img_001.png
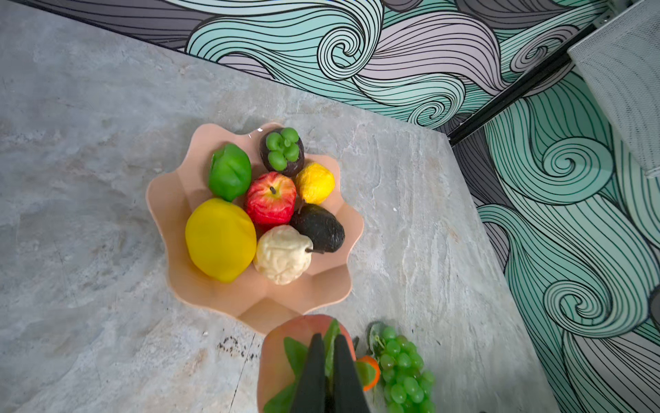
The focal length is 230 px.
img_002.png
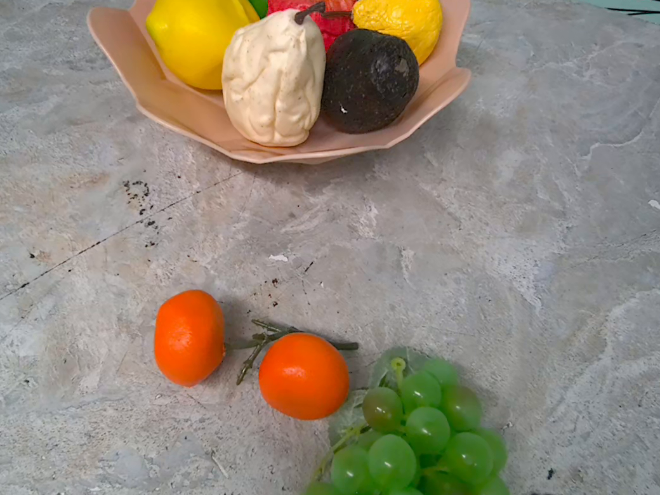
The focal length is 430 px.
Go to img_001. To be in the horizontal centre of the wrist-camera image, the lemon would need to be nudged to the right.
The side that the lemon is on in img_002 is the left.
